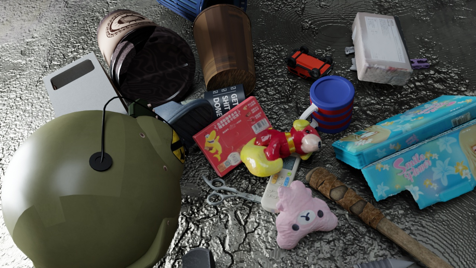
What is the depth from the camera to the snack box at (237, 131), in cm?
61.7
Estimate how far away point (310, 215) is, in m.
0.487
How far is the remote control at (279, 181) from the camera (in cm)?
57.7
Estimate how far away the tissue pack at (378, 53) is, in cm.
69.3
